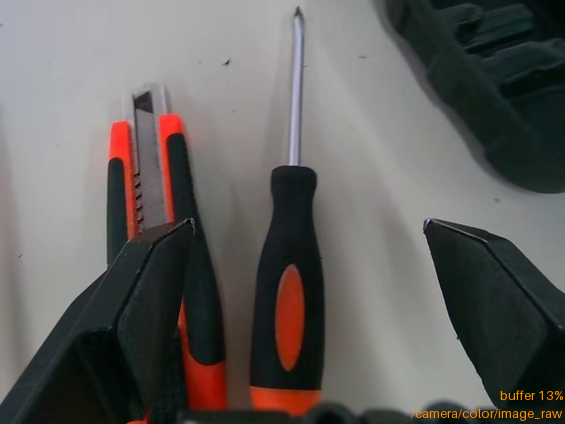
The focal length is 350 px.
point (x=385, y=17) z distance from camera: 0.168 m
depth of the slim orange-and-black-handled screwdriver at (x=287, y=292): 0.112 m
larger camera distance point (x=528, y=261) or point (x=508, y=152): point (x=508, y=152)
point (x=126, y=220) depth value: 0.121 m
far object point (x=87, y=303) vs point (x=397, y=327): point (x=397, y=327)
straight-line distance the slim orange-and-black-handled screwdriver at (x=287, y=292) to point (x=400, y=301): 0.041 m
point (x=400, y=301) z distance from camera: 0.121 m
